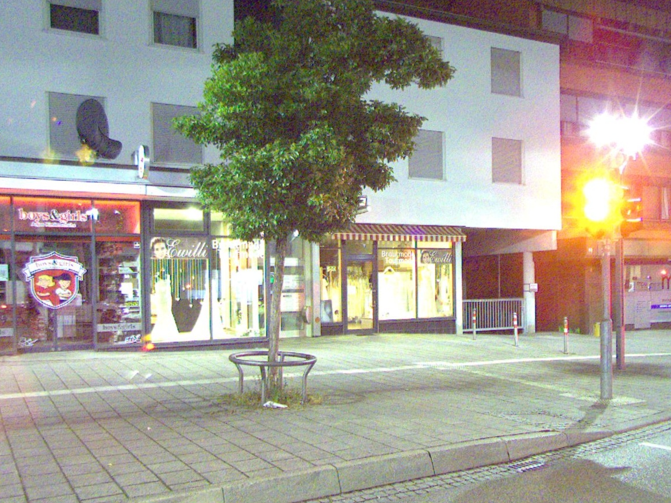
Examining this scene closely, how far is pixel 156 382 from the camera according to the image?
319 inches

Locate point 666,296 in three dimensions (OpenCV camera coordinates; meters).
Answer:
(14.17, 1.91, 25.17)

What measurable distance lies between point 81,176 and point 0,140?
4344 millimetres

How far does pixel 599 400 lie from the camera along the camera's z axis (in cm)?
814

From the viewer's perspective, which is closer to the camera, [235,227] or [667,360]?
[235,227]

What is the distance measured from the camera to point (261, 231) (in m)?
7.40

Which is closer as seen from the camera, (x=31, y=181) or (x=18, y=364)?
(x=18, y=364)

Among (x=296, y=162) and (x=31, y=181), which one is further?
(x=31, y=181)

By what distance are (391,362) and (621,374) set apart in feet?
13.7

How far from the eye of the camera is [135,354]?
10.5 m

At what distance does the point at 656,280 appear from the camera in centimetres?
2781

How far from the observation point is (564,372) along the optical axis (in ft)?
34.7

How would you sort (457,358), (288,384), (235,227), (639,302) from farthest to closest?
(639,302) → (457,358) → (288,384) → (235,227)

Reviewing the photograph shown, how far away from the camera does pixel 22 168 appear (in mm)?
9975

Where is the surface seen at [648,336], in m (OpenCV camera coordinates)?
(10.73, 2.83, 20.04)

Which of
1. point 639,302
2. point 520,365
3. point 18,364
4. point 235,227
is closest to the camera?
point 235,227

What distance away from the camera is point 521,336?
17621mm

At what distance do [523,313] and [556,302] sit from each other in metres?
1.80

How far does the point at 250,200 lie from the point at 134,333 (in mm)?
6030

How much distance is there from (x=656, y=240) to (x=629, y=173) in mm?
4000

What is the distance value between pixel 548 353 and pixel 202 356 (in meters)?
8.10

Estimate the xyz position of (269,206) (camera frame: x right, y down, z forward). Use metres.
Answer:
(-0.77, -0.50, 6.61)

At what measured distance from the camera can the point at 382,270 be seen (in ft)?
62.6
